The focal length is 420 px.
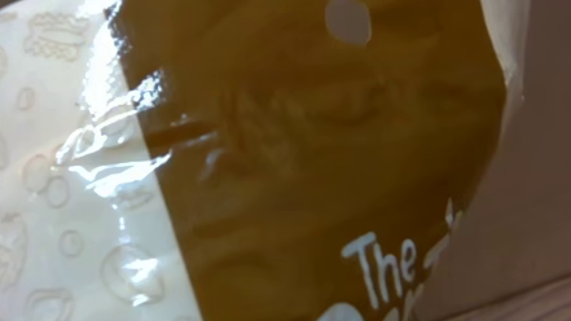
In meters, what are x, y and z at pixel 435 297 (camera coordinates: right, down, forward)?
(0.106, 0.097, 0.311)

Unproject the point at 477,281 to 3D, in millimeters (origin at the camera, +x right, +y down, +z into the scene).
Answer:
(133, 84, 307)

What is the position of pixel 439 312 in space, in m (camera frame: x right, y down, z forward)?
(0.113, 0.113, 0.323)

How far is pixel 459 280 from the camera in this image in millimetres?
303

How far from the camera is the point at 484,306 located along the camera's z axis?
32.9 cm

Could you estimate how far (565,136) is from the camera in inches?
9.93

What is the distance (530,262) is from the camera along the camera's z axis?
301 millimetres

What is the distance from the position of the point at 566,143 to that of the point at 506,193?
0.042m

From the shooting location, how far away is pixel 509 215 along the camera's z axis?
27.0 centimetres

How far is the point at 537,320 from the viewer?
12.33 inches

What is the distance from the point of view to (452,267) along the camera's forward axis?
0.293 metres

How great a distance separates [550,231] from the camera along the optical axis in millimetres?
284

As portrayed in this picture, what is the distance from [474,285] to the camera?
1.012 ft

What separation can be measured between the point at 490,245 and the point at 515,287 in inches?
2.41
